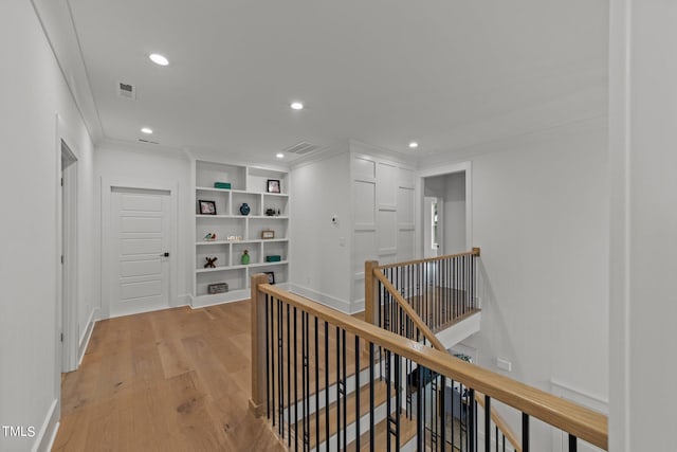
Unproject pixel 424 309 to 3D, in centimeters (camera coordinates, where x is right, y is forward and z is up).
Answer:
(123, 400, -119)

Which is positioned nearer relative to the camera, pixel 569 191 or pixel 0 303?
pixel 0 303

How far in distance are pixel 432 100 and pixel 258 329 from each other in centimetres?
274

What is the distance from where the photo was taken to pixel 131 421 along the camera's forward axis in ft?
6.53

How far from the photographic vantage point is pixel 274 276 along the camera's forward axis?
5.73m

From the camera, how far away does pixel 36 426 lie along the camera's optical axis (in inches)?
61.9

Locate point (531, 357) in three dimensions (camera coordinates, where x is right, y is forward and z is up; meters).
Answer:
(2.71, 3.93, -1.84)

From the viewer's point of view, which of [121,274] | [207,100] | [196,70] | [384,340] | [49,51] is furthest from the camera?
[121,274]

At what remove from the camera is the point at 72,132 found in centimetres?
249

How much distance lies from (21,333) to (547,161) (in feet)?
17.3

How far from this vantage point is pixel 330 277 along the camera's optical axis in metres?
4.66

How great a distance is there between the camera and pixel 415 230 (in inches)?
208

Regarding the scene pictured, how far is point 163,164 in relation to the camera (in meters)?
4.56

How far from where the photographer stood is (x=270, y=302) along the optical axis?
2113 millimetres

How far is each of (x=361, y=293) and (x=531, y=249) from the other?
8.34 ft

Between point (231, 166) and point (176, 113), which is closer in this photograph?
point (176, 113)

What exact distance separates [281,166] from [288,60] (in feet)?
11.5

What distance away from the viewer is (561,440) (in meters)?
3.68

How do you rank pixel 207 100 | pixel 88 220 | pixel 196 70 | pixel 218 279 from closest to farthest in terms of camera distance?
pixel 196 70 → pixel 207 100 → pixel 88 220 → pixel 218 279

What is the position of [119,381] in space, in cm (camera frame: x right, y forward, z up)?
(-195, 248, -138)

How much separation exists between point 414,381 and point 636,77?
4.75 meters

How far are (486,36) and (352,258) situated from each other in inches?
121

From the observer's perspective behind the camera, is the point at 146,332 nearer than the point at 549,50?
No
